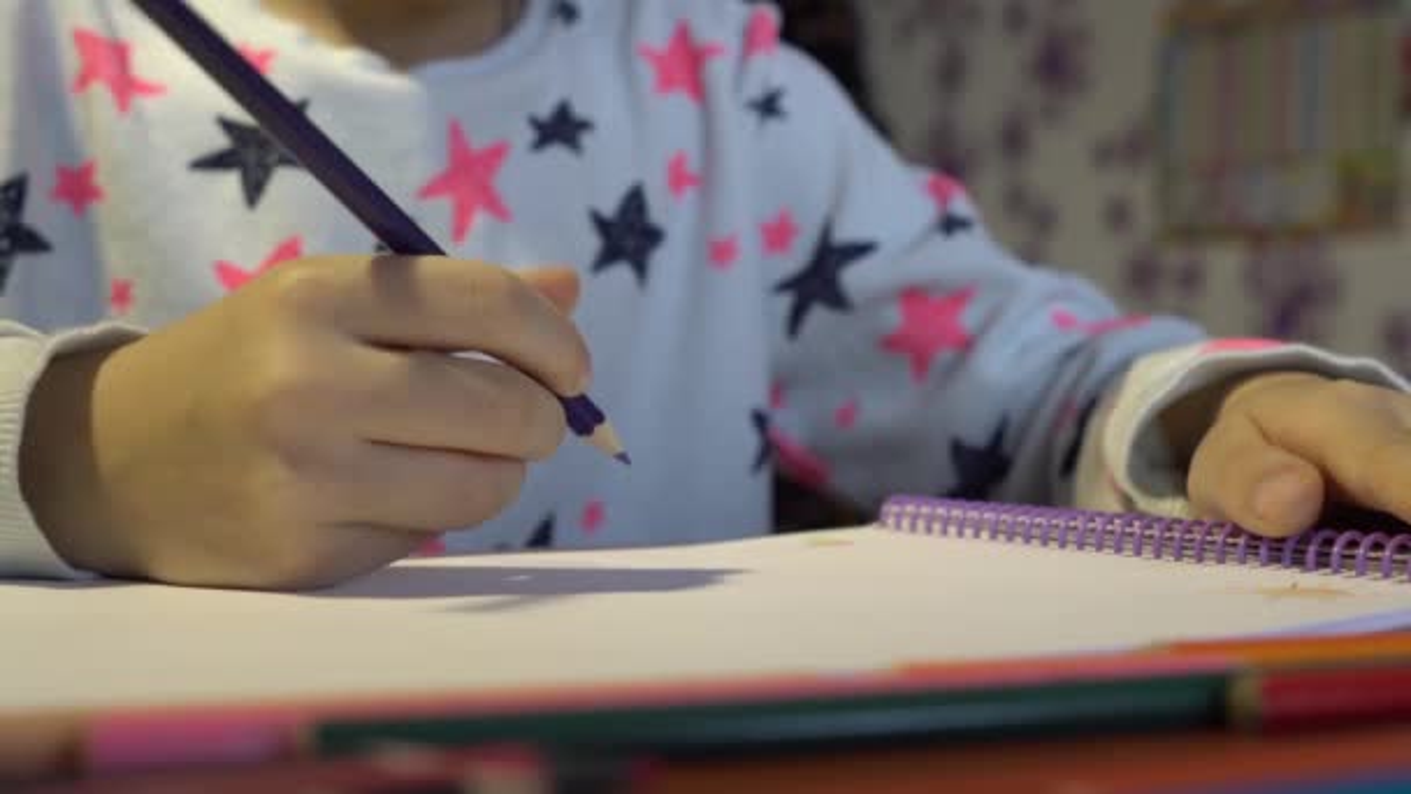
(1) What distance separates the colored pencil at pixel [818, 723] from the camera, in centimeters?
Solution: 34.5 centimeters
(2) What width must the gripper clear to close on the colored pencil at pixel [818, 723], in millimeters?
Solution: 6 millimeters
